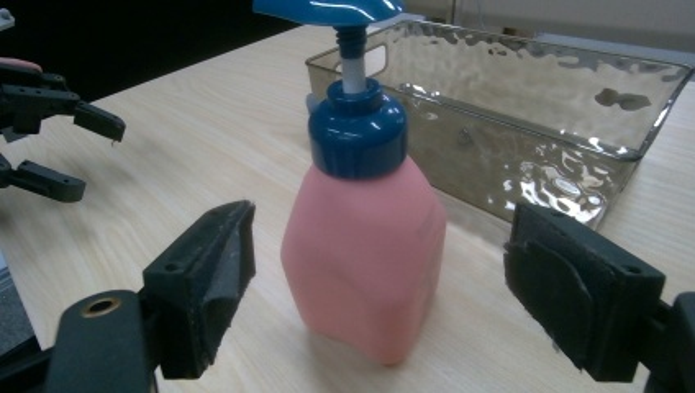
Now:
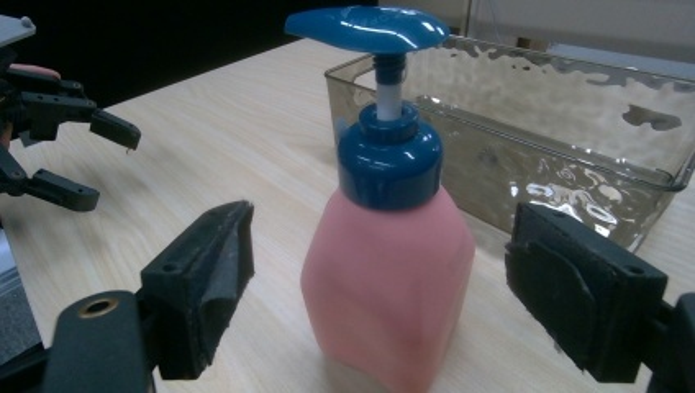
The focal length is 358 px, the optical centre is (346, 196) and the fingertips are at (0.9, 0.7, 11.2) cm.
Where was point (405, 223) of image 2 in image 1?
[374, 191]
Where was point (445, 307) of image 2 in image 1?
[415, 272]
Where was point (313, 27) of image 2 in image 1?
[279, 5]
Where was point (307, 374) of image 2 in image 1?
[292, 347]
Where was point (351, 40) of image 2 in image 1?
[314, 15]
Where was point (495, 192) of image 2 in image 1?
[471, 172]
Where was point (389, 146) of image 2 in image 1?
[357, 117]
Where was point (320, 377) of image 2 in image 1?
[305, 350]
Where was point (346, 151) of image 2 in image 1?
[317, 125]
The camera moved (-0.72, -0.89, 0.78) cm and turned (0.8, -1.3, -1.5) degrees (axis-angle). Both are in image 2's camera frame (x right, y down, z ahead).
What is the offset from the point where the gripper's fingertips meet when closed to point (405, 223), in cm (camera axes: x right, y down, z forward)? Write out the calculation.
In image 1: (374, 191)
Lens distortion: small
Corrected for the turn = (374, 191) rotated by (-0.8, 1.3, 1.5) degrees = (382, 197)
Shift in y = 197 − 223 = -26 px
Pixels from centre = 197 − 196 = 1 px
Depth = (focal length × move down − pixels from centre × move ahead) / shift = (358 × (-0.89) − 1 × 0.78) / (-26) = (-318.62 − 0.78) / (-26) = -319.4 / (-26) = 12.3 cm
Right of the camera = (x − centre x) × depth / focal length = (405 − 346) × 12.3 / 358 = 2.0 cm
Down from the camera = (y − centre y) × depth / focal length = (223 − 196) × 12.3 / 358 = 0.9 cm
Offset = (right, down, depth) − fingertips = (2.0, 0.9, 12.3) − (0.9, 0.7, 11.2) = (1.1, 0.2, 1.1) cm
If I closed now, would that point be between the fingertips? maybe
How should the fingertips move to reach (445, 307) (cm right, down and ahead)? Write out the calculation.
In image 1: (415, 272)
Lens distortion: small
Corrected for the turn = (415, 272) rotated by (-0.8, 1.3, 1.5) degrees = (422, 280)
Shift in y = 280 − 307 = -27 px
Pixels from centre = 280 − 196 = 84 px
Depth = (focal length × move down − pixels from centre × move ahead) / shift = (358 × (-0.89) − 84 × 0.78) / (-27) = (-318.62 − 65.52) / (-27) = -384.14 / (-27) = 14.2 cm
Right of the camera = (x − centre x) × depth / focal length = (445 − 346) × 14.2 / 358 = 3.9 cm
Down from the camera = (y − centre y) × depth / focal length = (307 − 196) × 14.2 / 358 = 4.4 cm
Offset = (right, down, depth) − fingertips = (3.9, 4.4, 14.2) − (0.9, 0.7, 11.2) = (3.0, 3.7, 3.0) cm
If I closed now, would that point be between the fingertips? no
